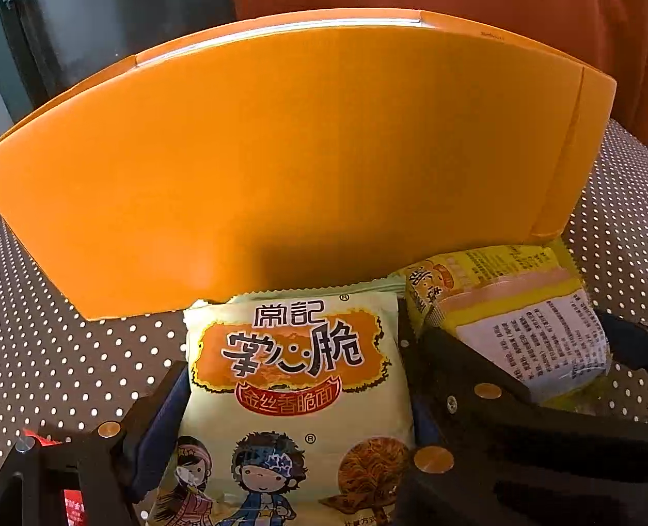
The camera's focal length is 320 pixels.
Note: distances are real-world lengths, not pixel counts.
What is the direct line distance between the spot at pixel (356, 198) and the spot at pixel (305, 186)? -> 1.6 centimetres
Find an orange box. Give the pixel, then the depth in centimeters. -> (279, 157), 8.1 centimetres
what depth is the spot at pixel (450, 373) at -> 8.3 centimetres
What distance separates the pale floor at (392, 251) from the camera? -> I don't see a pale floor.
